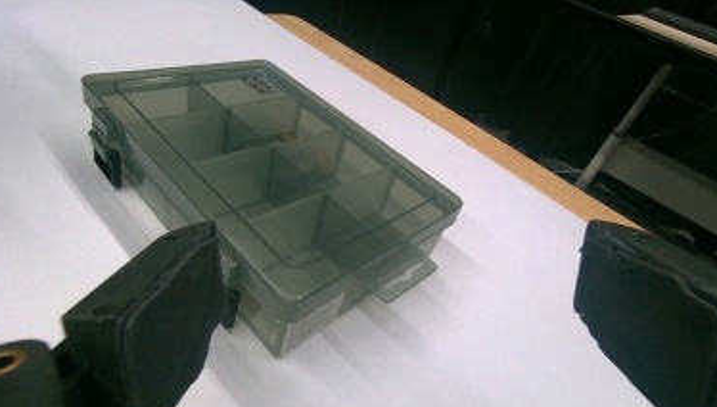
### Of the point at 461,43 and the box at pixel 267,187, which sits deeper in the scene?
the point at 461,43

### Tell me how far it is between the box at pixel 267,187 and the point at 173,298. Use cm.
19.9 cm

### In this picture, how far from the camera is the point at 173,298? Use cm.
6.9 cm

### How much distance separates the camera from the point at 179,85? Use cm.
29.0 cm

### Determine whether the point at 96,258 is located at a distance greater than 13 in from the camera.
no

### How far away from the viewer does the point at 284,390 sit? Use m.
0.181 m

